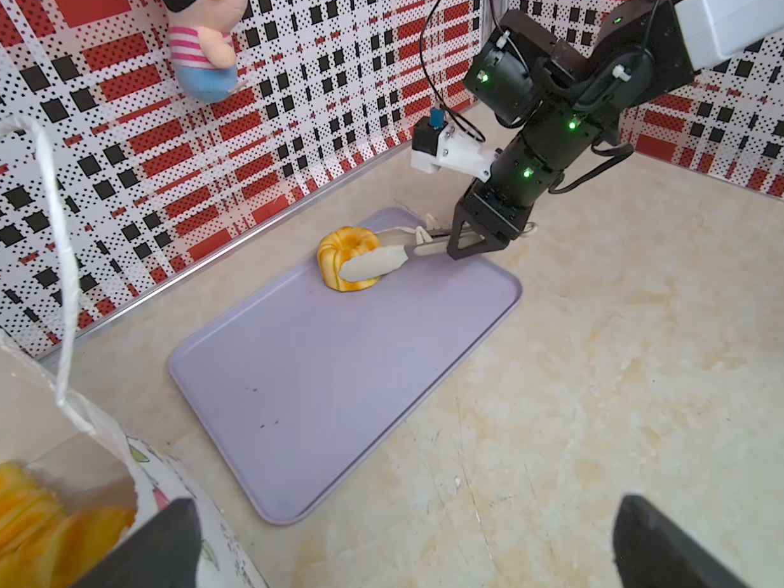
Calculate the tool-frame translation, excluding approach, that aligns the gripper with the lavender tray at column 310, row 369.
It's 10.6 centimetres to the left and 22.2 centimetres down.
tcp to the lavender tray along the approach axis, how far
Approximately 32.9 centimetres.
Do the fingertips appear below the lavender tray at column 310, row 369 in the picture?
Yes.
